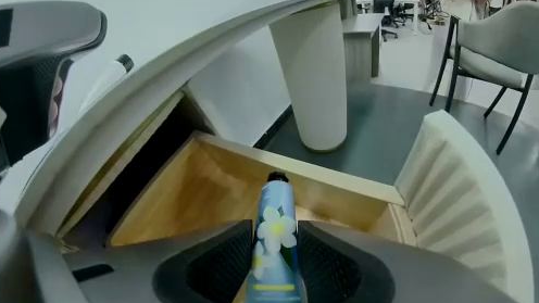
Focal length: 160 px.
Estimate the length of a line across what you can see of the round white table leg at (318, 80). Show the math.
Actual size ≈ 25.5 cm
Edges: (288, 89), (344, 73)
Size in pixels = sqrt((344 - 288)^2 + (89 - 73)^2) = 58 px
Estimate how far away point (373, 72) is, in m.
1.69
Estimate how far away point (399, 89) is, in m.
1.12
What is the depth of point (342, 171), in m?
0.81
